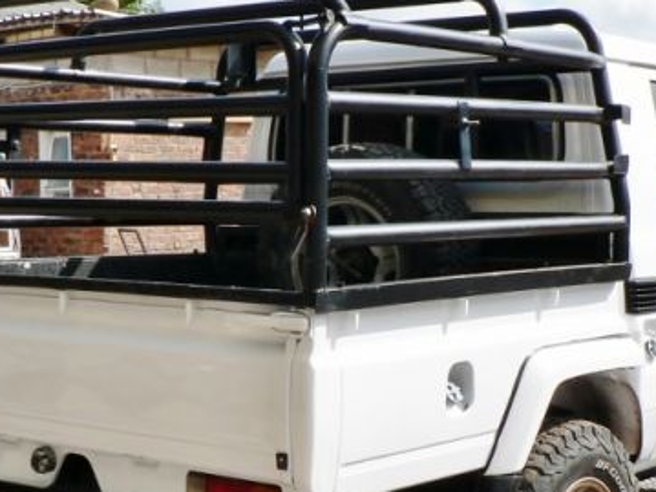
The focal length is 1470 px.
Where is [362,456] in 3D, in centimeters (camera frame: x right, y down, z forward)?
(9, 56, 392)

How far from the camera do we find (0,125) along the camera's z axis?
184 inches

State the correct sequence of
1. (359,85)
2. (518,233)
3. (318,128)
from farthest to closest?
1. (359,85)
2. (518,233)
3. (318,128)

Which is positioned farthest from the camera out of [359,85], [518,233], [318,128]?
[359,85]

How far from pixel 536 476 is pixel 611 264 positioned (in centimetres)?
81

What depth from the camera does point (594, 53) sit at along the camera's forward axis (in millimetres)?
4955

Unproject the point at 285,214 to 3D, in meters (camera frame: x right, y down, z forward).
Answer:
(-0.11, -0.08, 3.81)

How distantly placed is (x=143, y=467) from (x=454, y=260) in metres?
1.47

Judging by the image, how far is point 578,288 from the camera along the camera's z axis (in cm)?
474

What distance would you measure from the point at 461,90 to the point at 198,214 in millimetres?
1666

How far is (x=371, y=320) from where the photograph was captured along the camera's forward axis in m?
3.96

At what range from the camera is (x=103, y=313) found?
14.0 feet

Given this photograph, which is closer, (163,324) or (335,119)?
(163,324)

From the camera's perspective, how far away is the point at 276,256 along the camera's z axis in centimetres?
490

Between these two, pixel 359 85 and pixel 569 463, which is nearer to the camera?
pixel 569 463

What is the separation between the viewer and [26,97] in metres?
15.9

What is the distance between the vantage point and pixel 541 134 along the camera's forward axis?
5.25 m

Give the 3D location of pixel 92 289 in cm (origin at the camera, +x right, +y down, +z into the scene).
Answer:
(-68, 13, 428)

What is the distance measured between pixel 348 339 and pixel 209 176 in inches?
23.3

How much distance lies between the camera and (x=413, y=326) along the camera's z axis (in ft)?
13.4

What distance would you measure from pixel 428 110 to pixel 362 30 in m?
0.37

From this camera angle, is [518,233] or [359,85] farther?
[359,85]

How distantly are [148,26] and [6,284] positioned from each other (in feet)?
3.56
